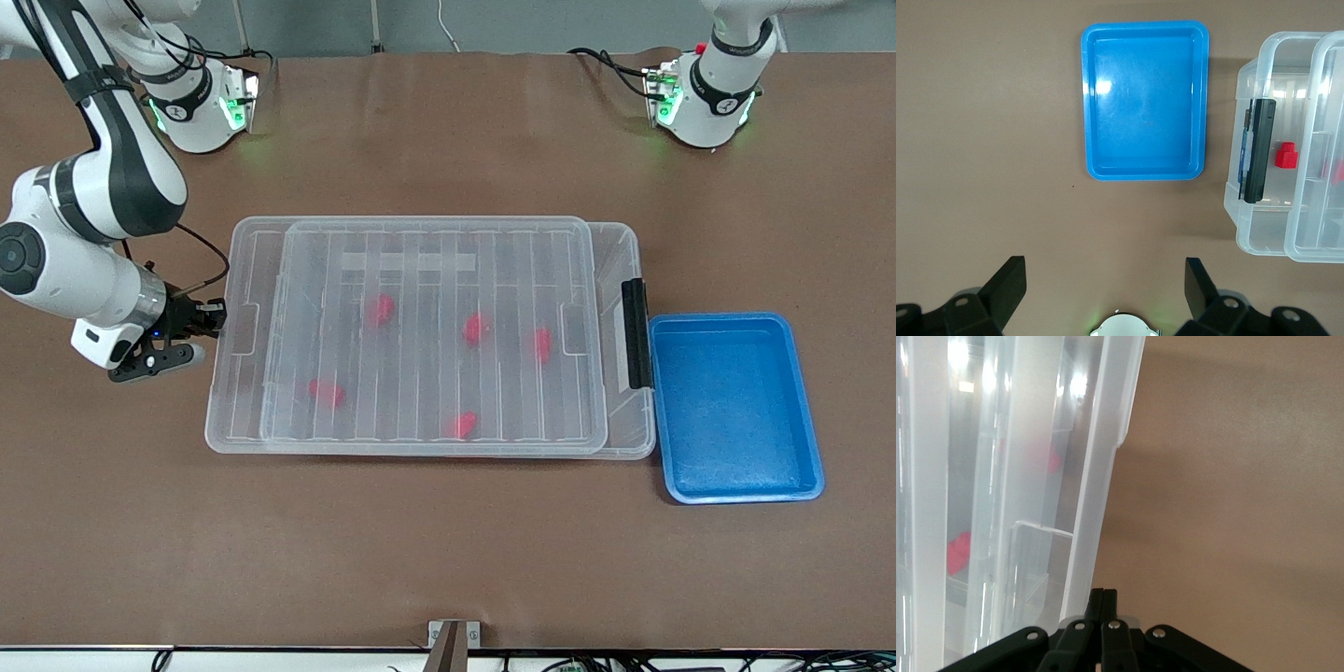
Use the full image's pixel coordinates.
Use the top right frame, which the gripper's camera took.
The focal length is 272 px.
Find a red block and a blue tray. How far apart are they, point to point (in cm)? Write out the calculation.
Red block: at (1286, 156), depth: about 58.9 cm
Blue tray: at (1144, 31), depth: about 56.0 cm
Difference across the image: about 40.4 cm
Depth difference = 58.9 - 56.0 = 2.9 cm
Distance = sqrt(difference across the image^2 + depth difference^2) = sqrt(40.4^2 + 2.9^2) = 40.5 cm
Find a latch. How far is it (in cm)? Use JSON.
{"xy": [1259, 150], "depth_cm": 45.5}
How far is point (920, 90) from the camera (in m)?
0.62
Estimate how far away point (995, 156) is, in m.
0.65
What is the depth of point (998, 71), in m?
0.61
